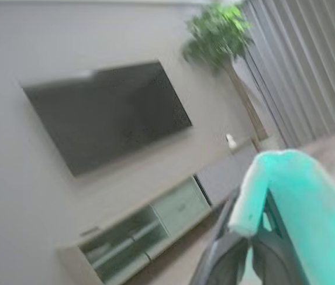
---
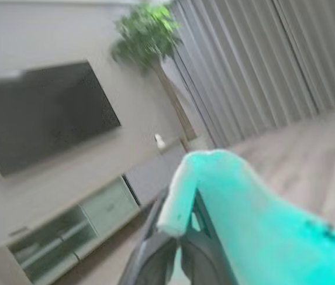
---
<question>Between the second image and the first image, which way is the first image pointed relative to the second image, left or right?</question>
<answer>left</answer>
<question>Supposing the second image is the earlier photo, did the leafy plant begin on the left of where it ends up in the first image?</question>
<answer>yes</answer>
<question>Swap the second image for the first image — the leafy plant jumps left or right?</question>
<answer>right</answer>
